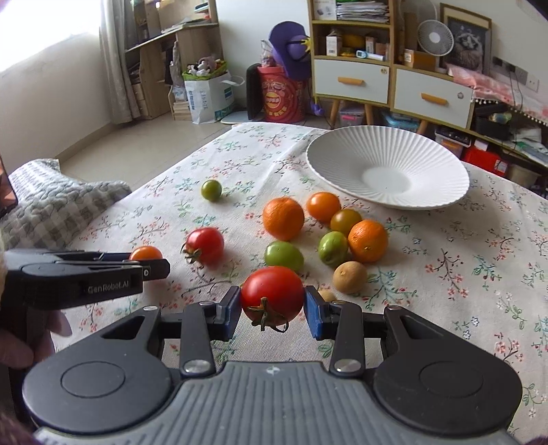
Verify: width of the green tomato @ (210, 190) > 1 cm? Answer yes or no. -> yes
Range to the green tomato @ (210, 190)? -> Roughly 31.1 cm.
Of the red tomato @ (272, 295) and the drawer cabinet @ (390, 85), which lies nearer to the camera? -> The red tomato is in front.
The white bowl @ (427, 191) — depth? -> Roughly 26.1 cm.
